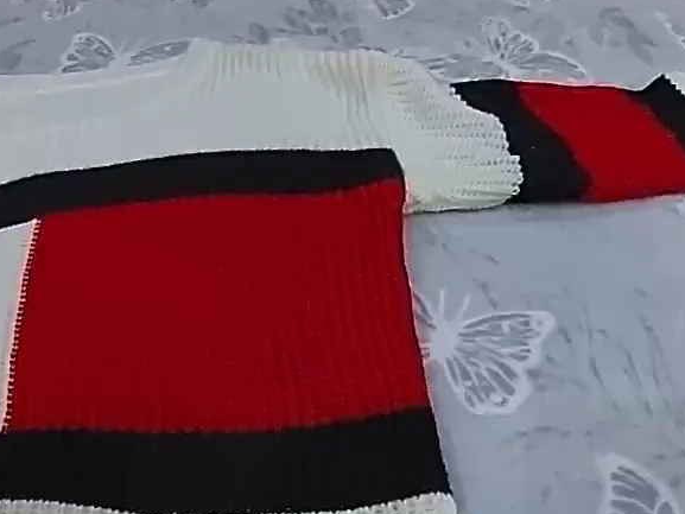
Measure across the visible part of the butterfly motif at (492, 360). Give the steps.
Real span ≈ 6.2 cm
Endpoints: (420, 346), (534, 368)
Span in pixels = sqrt((534 - 420)^2 + (368 - 346)^2) = 116 px
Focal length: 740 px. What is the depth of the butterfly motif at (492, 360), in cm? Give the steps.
Distance from the camera = focal length * real span / span in pixels = 740 * 6.2 / 116 = 39.6 cm
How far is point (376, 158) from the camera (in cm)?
47.0
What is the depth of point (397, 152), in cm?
48.6
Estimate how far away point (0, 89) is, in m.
0.553
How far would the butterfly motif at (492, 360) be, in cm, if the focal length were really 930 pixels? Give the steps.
Distance from the camera = focal length * real span / span in pixels = 930 * 6.2 / 116 = 49.7 cm
